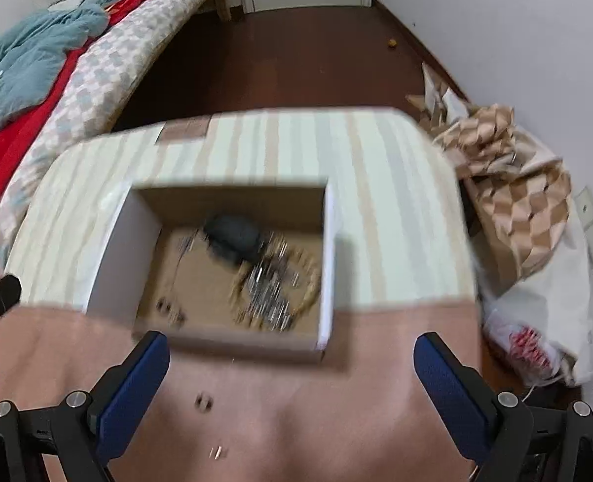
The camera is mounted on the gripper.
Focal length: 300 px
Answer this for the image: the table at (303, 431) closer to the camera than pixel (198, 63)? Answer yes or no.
Yes
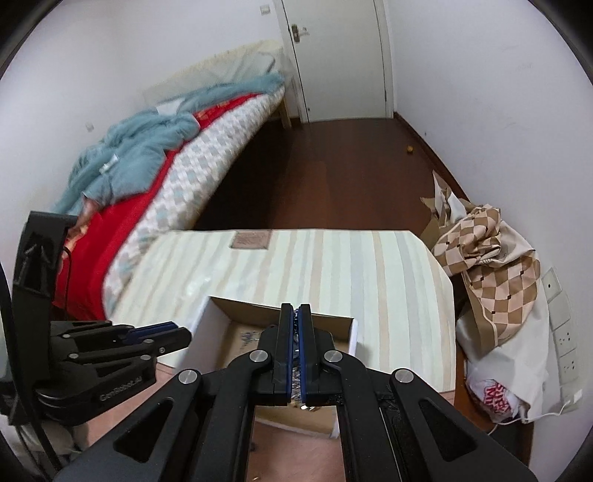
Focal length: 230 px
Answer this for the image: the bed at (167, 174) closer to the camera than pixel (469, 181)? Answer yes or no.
Yes
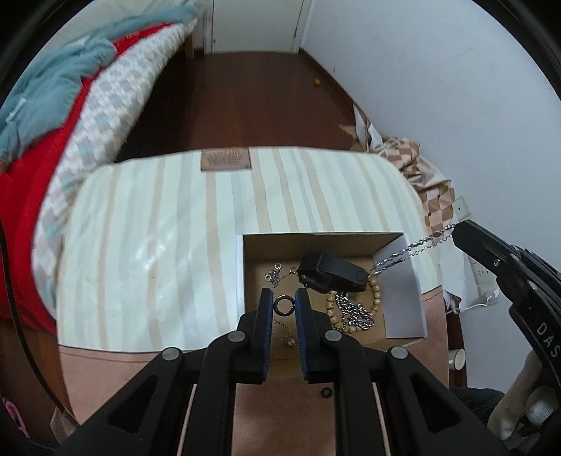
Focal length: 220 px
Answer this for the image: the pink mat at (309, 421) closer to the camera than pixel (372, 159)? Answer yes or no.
Yes
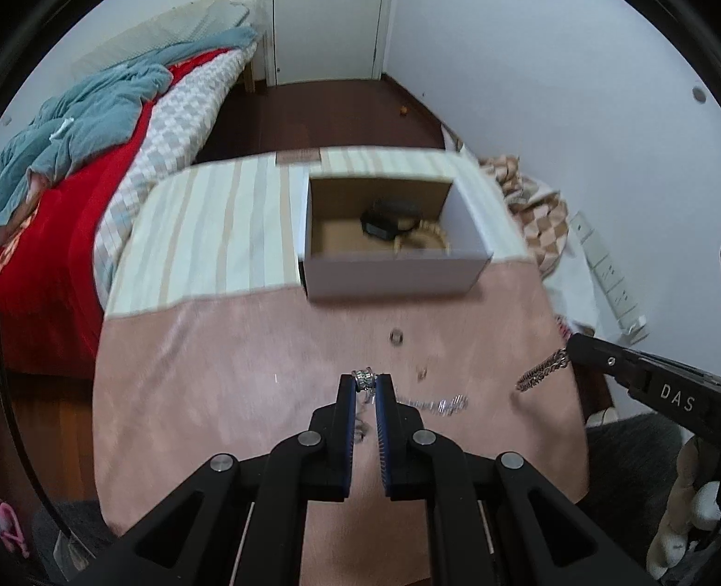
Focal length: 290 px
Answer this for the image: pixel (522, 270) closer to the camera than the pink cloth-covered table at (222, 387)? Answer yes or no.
No
